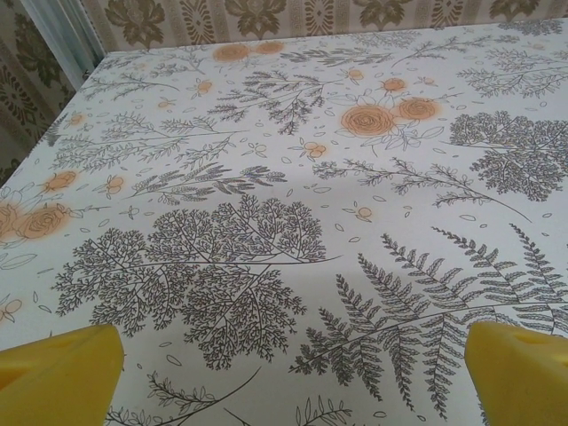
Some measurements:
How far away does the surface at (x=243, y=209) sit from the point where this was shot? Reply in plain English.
Maybe 22.0 centimetres.
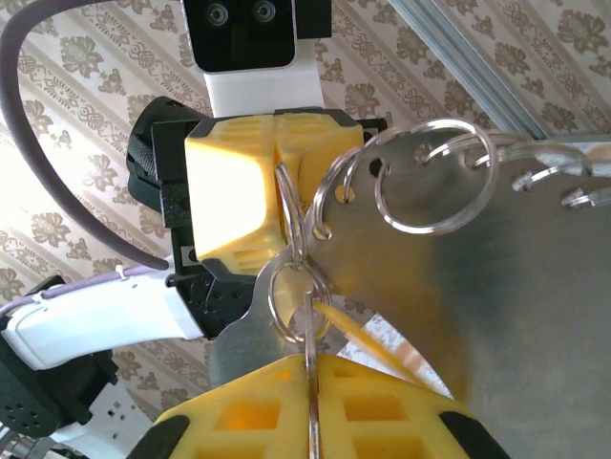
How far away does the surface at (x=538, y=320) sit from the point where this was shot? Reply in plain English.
Maybe 7.5 centimetres.
